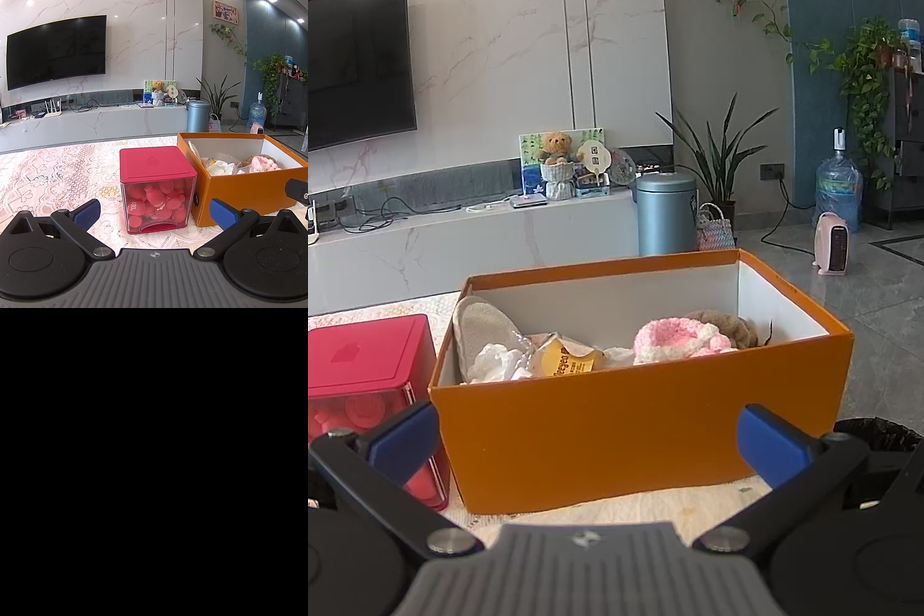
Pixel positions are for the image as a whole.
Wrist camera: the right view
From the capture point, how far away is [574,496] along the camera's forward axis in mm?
314

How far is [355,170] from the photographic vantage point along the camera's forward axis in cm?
176.1

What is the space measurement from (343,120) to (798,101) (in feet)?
7.459

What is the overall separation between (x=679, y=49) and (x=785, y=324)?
205.7 cm

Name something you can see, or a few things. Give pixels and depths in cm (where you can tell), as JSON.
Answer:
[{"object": "grey bin", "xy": [666, 213], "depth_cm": 178.5}, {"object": "yellow packet", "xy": [570, 361]}, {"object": "red lid", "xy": [355, 380], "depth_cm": 26.9}, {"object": "open orange box", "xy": [641, 430], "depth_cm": 29.7}]

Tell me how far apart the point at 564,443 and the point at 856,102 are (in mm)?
2756

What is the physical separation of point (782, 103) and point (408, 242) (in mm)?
2021

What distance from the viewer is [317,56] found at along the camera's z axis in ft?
4.699

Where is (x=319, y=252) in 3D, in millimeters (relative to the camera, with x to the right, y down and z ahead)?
(-1198, -221, 1606)

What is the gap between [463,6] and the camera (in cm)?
163.7

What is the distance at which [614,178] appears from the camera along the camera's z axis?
2051 millimetres

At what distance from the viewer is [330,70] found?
1.481 metres

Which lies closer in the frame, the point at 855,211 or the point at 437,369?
the point at 437,369

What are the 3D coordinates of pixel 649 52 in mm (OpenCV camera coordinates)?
(168, -1199, 1960)

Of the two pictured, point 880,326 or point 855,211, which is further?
point 855,211

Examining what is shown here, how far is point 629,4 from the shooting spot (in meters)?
1.843

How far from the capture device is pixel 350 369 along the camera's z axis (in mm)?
281

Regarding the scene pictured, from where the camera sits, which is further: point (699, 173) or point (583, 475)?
point (699, 173)
